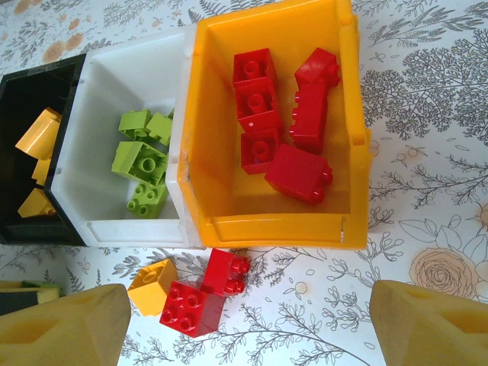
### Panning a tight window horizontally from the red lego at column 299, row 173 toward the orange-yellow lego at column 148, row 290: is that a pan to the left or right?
left

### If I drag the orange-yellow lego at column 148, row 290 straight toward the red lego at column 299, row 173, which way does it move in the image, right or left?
right

